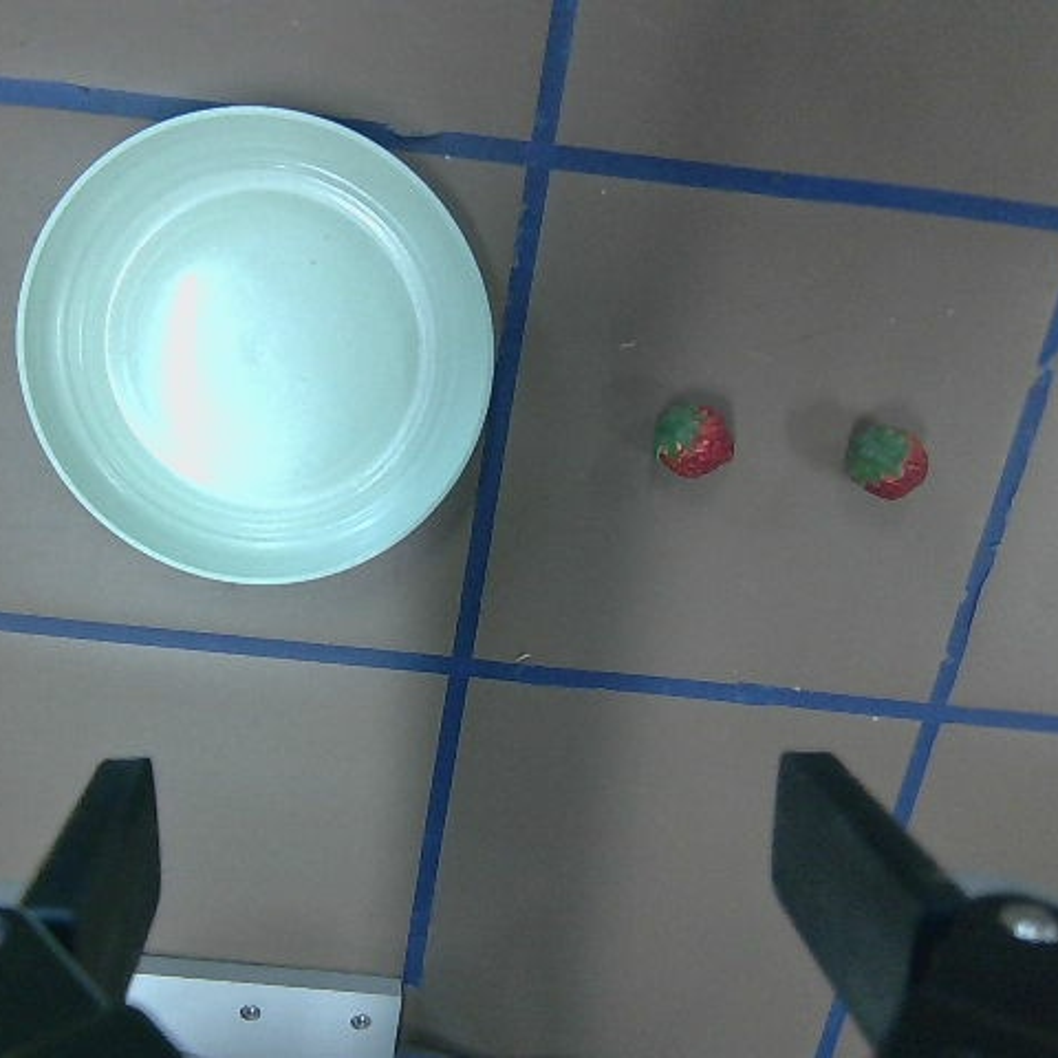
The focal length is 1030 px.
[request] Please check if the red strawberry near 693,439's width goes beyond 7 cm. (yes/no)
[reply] No.
